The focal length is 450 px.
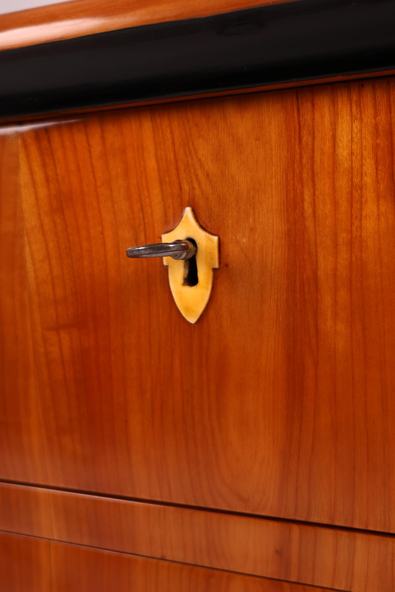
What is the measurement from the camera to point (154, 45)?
0.22m

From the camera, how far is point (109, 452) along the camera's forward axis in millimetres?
286

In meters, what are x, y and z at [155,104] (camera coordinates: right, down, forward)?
(-0.02, -0.11, 0.25)

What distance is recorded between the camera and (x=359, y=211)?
0.75 feet

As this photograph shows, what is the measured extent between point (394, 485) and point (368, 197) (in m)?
0.15

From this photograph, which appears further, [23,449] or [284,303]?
[23,449]

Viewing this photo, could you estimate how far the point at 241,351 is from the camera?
253mm

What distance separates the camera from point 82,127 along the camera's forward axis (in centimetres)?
27

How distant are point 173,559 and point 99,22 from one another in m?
0.31

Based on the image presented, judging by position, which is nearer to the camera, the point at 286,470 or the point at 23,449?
the point at 286,470

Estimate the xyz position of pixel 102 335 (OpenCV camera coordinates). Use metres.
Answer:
(-0.06, 0.02, 0.28)

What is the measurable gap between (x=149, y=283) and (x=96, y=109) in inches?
4.1

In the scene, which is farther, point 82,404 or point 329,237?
point 82,404

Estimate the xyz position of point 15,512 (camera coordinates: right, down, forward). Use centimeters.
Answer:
(-13, 15, 31)

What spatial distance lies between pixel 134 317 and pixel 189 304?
0.13 ft

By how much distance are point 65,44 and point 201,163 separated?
9cm

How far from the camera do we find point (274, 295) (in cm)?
24

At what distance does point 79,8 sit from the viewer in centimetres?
24

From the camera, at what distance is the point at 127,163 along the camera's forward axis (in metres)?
0.27

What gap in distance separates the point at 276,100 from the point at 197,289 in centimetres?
11

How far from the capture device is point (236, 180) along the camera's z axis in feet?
0.81
